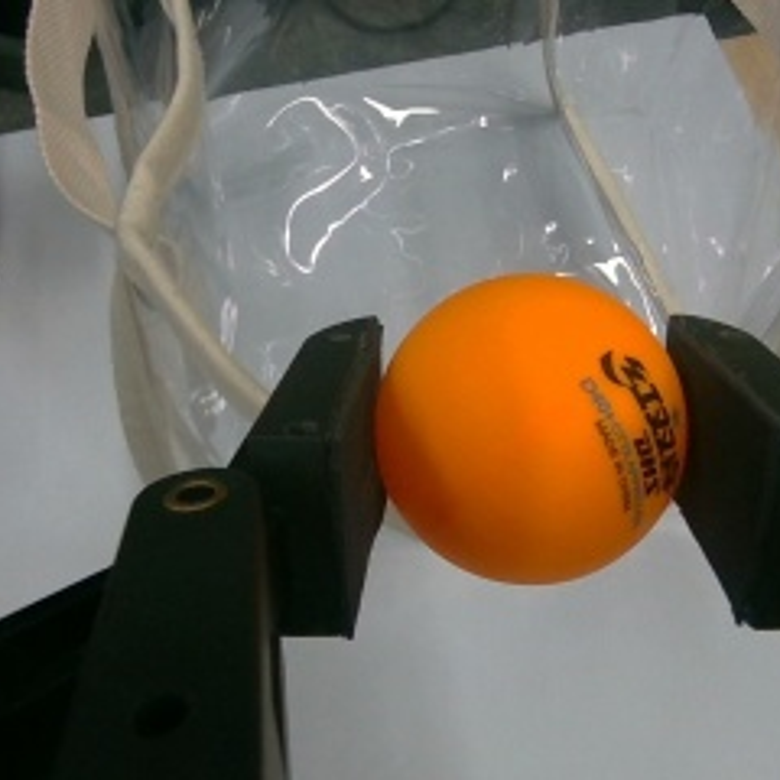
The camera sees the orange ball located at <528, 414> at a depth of 86 mm.
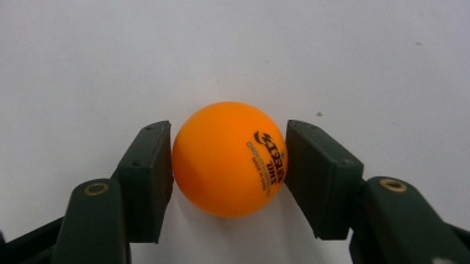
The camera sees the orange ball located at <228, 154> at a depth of 77 mm.
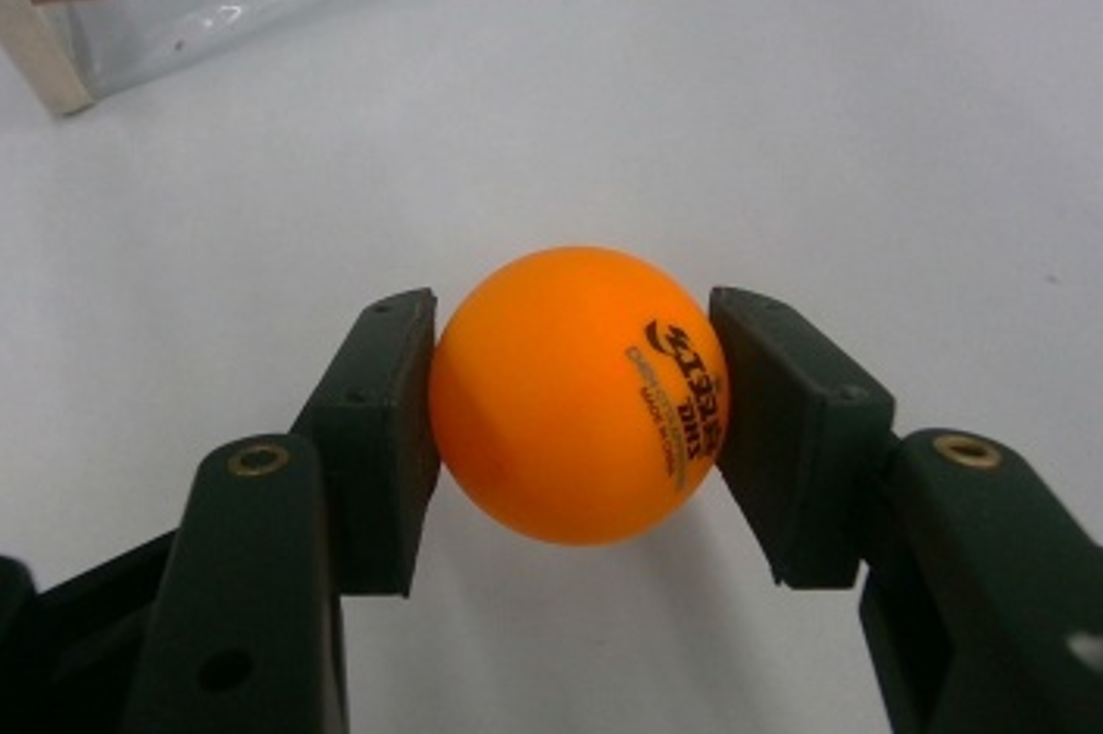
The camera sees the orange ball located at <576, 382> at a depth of 85 mm.
